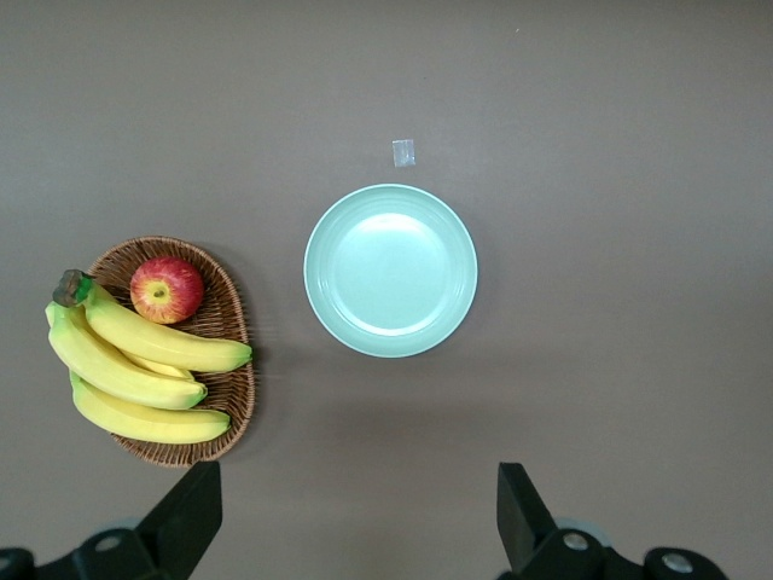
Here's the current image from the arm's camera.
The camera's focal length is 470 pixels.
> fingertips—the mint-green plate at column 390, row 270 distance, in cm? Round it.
About 40 cm straight-line.
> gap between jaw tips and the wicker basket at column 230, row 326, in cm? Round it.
Something like 44 cm.
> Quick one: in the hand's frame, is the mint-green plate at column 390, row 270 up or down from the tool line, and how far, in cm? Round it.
Move the gripper 6 cm up.
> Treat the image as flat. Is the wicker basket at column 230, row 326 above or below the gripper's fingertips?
The wicker basket at column 230, row 326 appears above the gripper's fingertips in the image.
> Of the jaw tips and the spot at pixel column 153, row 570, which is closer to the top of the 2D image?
The jaw tips are closer to the top edge than the spot at pixel column 153, row 570.
